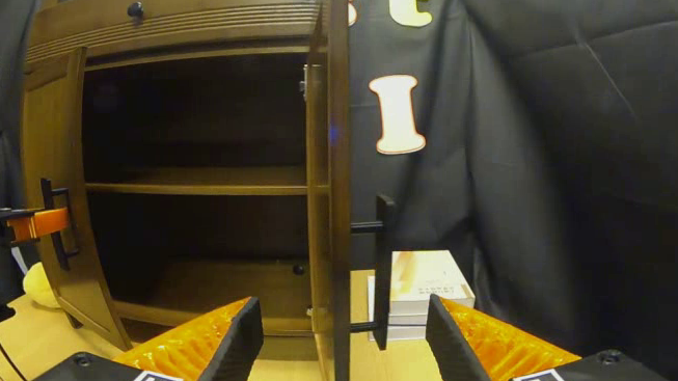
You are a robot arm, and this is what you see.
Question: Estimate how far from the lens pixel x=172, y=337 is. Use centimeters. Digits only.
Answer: 10.4

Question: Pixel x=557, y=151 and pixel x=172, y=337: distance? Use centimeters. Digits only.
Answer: 89.7

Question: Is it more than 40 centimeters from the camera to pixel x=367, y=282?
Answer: yep

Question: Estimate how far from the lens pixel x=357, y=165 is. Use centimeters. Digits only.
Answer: 122.1

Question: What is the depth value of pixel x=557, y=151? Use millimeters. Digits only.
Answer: 725

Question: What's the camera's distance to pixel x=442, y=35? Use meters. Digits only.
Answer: 1.194

